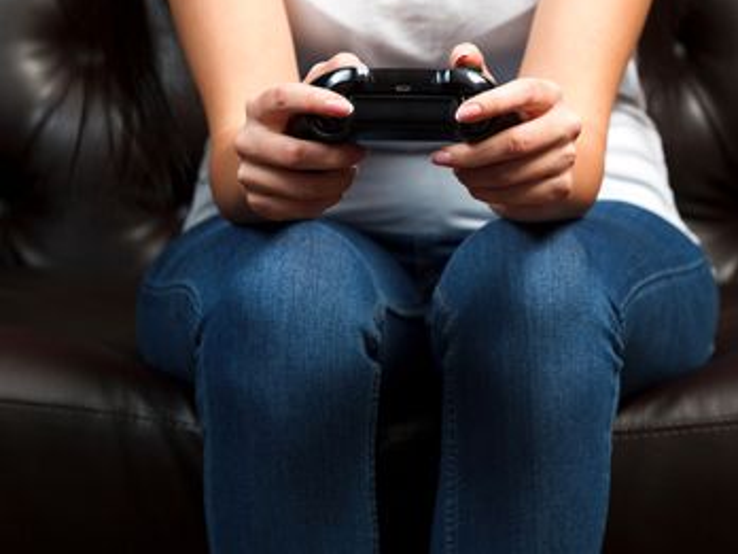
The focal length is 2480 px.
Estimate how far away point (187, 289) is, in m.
1.835
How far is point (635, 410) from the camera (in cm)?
191.0
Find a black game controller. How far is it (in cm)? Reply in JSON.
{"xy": [401, 107], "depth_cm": 169.1}
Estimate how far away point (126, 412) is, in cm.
191.6
